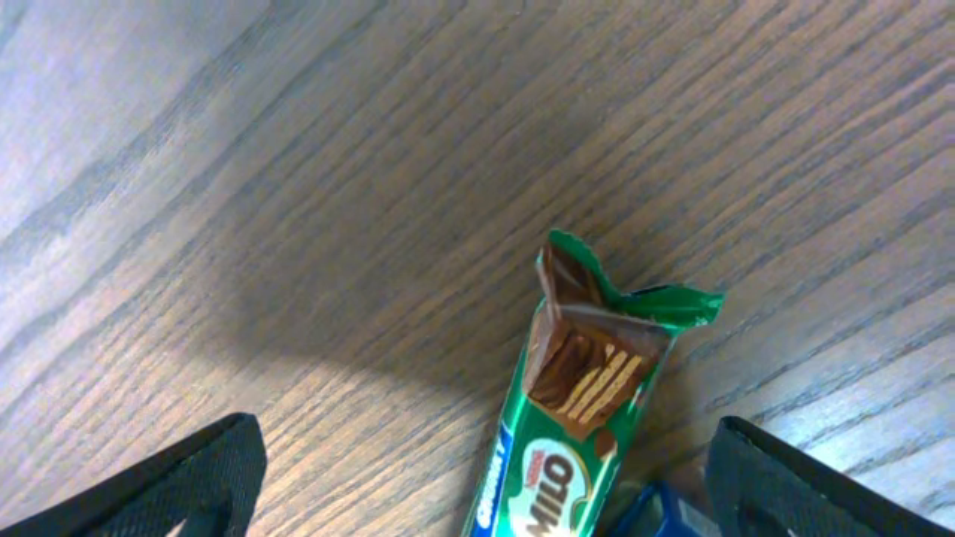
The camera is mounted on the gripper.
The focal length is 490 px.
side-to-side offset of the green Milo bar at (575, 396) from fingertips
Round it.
2 cm right.

